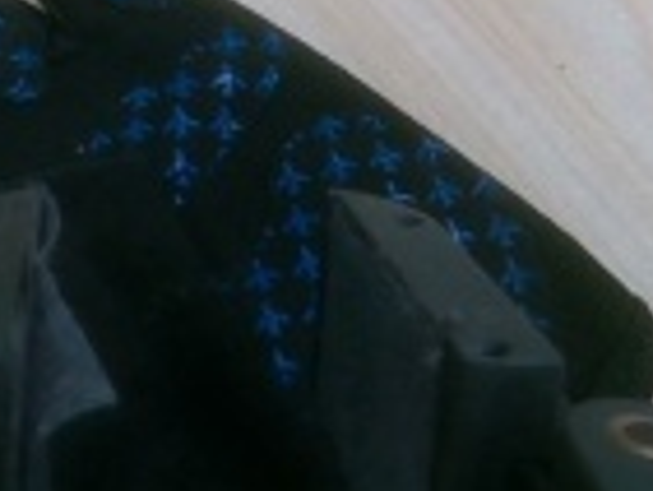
distance from the point at <187, 377> to the black glove at <201, 182> is roughly 3.0 cm
distance from the point at <99, 94> to the point at <405, 44> is roughly 5.9 cm
distance from the point at <479, 326> to the point at <280, 405> is roughly 3.4 cm
distance from the point at <544, 280> to the point at <113, 99> is roughly 6.0 cm
